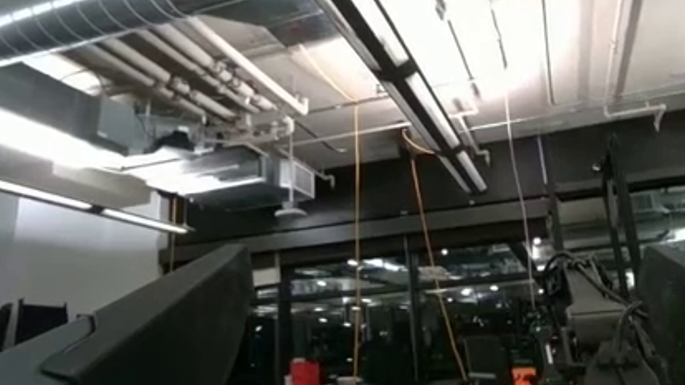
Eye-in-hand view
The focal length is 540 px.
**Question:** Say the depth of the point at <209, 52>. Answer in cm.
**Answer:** 349.7 cm

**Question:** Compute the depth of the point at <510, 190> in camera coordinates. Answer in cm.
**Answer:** 484.1 cm

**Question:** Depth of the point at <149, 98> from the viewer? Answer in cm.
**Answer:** 386.8 cm

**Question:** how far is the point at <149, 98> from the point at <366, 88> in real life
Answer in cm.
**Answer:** 154.5 cm

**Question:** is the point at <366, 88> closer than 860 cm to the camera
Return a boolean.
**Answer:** true

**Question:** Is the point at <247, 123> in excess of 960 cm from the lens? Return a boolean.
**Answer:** false

